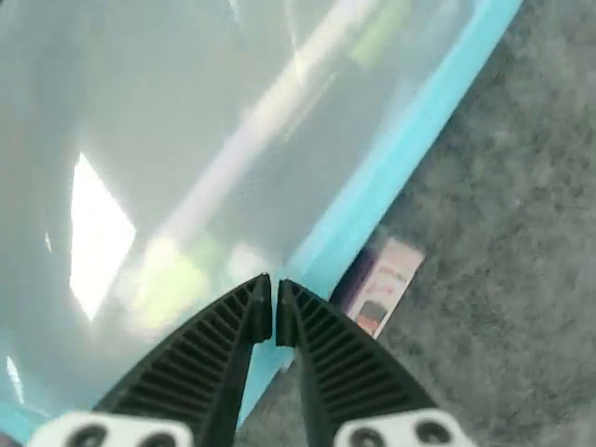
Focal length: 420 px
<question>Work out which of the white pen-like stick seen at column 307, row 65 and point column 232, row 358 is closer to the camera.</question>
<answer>Point column 232, row 358.</answer>
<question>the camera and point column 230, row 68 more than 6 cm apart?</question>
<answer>Yes.</answer>
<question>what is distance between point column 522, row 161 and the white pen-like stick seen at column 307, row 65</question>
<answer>Approximately 8.7 cm.</answer>
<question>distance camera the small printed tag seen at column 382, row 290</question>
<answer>Approximately 14.6 cm.</answer>
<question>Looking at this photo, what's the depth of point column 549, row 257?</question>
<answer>Approximately 16.3 cm.</answer>
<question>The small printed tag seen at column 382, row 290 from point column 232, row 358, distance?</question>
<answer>Approximately 6.6 cm.</answer>
